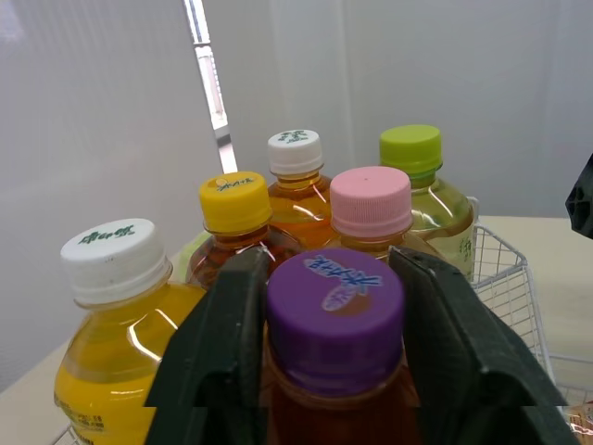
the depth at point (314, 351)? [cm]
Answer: The depth is 6.9 cm.
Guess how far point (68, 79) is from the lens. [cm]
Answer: The camera is 58.1 cm from point (68, 79).
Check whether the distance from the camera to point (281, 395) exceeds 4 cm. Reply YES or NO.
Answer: YES.
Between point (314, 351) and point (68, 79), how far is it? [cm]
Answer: The distance is about 68.3 cm.
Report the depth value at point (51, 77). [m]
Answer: Looks like 0.559 m.
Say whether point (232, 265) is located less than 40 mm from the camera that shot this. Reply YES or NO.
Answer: NO.
